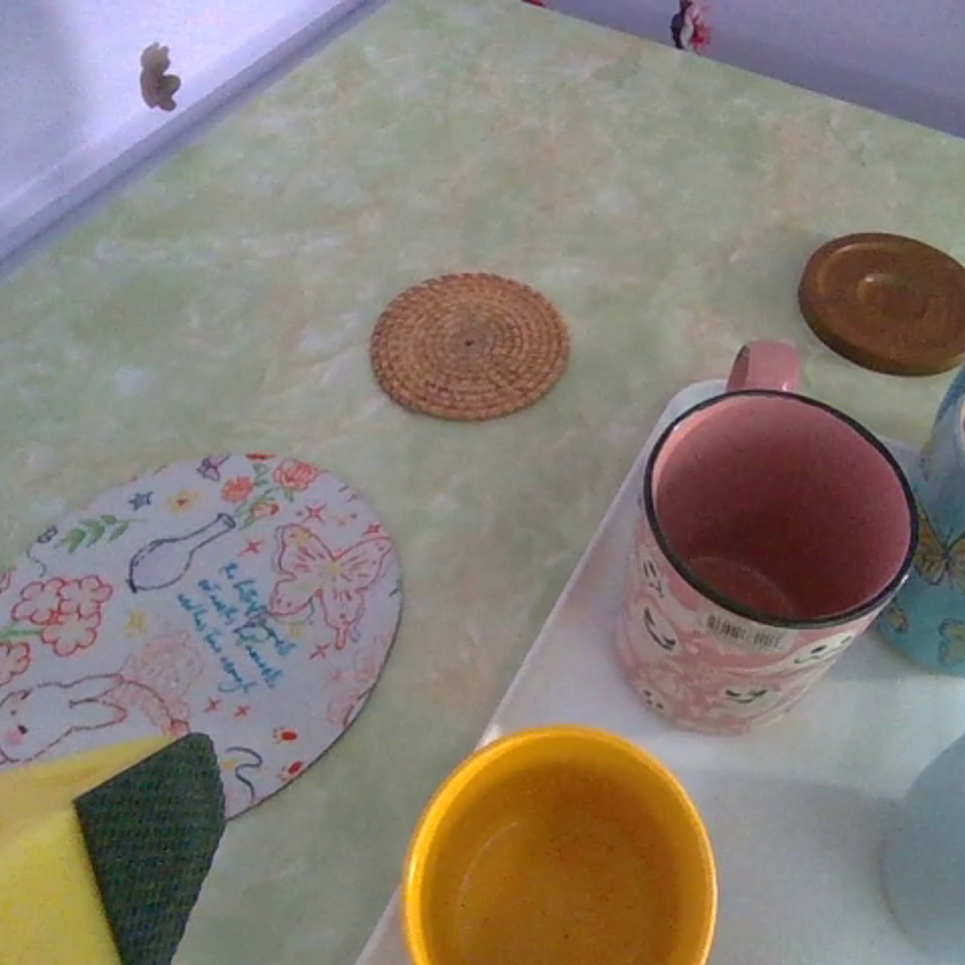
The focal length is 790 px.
(1) When swapping the pink mug and the yellow cup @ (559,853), which object travels toward the left of the frame: the pink mug or the yellow cup?
Solution: The pink mug
(2) Viewing this photo on a small screen that starts at the top and scrolls down, which of the pink mug or the yellow cup comes into view last?
Solution: The yellow cup
(3) Which side edge of the image is the pink mug not nearer to than the yellow cup, right or left?
Solution: Left
(4) Reading the image from its top edge downward, does the yellow cup come before the pink mug?
Solution: No
